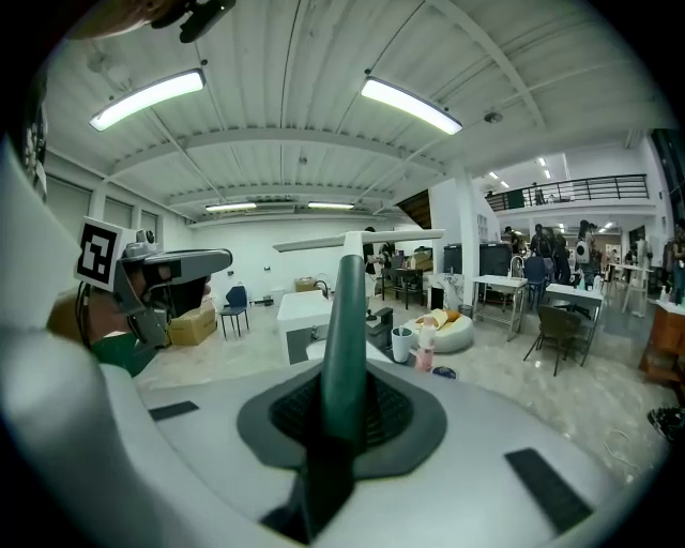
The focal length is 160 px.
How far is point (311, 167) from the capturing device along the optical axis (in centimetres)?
277.4

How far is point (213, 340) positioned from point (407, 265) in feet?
14.95

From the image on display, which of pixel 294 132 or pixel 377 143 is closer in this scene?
pixel 294 132

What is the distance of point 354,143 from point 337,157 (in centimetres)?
64.8

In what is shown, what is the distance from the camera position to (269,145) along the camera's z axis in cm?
192.9

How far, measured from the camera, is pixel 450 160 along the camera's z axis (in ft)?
7.87

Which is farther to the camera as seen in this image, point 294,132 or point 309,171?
point 309,171

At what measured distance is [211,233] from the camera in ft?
13.75

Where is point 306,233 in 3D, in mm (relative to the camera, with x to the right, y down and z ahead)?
(-1273, -1483, 5227)

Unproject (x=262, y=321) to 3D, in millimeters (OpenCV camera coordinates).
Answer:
(-1847, 975, 3368)

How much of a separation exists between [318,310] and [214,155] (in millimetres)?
2965

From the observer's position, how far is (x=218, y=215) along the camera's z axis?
4139 mm

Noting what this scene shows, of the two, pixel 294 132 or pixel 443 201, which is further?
pixel 443 201

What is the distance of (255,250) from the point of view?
4.72 metres

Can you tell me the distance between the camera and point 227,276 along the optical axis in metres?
4.47

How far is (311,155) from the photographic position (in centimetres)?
239.4

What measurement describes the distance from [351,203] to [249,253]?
135.78 inches

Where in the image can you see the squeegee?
(346, 311)
